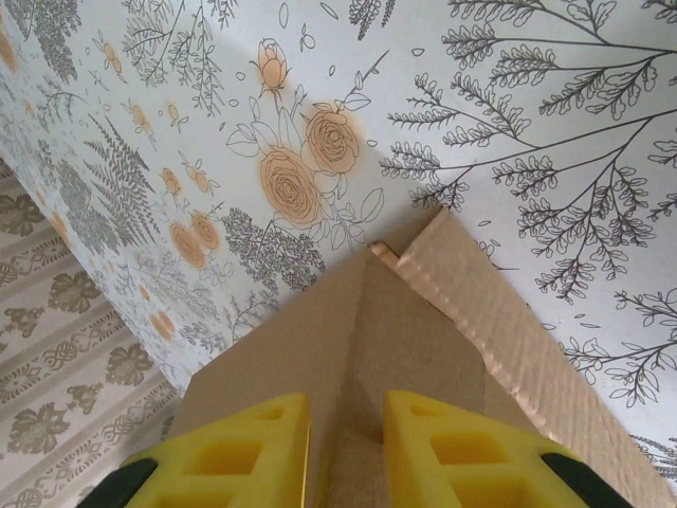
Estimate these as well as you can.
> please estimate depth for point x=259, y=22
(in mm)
160 millimeters, roughly.
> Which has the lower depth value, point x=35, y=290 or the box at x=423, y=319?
The box at x=423, y=319, by the look of it.
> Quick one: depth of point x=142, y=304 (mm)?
Around 481 millimeters.
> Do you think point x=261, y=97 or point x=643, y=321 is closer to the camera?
Point x=643, y=321 is closer.
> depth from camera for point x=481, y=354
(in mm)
That's 141 millimeters.
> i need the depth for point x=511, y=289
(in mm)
I'd say 149 millimeters.
